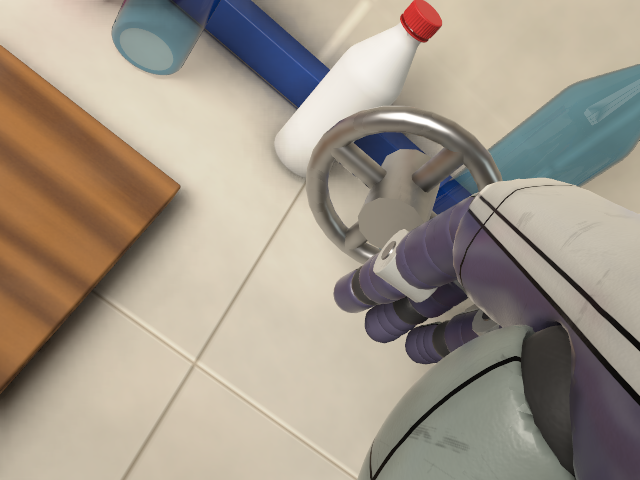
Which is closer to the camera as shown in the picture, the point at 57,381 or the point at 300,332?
the point at 57,381

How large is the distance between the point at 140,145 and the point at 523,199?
15.14 inches

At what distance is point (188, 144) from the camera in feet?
1.558

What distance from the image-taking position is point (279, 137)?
0.526 metres

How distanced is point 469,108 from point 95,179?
352 mm

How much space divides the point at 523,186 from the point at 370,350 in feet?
1.224

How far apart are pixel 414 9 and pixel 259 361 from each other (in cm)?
27.6

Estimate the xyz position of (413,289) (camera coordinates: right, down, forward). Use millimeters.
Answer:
(27, 14, 166)

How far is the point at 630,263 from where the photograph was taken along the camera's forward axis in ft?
0.253

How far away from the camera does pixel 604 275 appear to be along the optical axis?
3.07 inches

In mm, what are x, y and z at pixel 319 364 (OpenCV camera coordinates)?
(0, 94, 438)

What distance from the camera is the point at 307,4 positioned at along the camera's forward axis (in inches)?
21.57

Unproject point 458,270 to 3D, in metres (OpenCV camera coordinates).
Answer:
(0.028, 0.006, 0.116)

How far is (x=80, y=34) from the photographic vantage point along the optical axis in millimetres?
468

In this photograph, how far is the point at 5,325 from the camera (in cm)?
30.5

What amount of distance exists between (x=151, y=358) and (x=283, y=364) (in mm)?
98

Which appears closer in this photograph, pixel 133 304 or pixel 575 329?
pixel 575 329

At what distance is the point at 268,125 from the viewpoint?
1.793 feet

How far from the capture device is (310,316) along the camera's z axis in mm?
457

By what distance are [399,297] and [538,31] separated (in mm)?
410

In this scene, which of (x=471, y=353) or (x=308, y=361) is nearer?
(x=471, y=353)

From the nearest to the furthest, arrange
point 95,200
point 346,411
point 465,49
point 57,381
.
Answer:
1. point 57,381
2. point 95,200
3. point 346,411
4. point 465,49

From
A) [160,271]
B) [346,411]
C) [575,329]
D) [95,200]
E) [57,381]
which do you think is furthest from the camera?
[346,411]
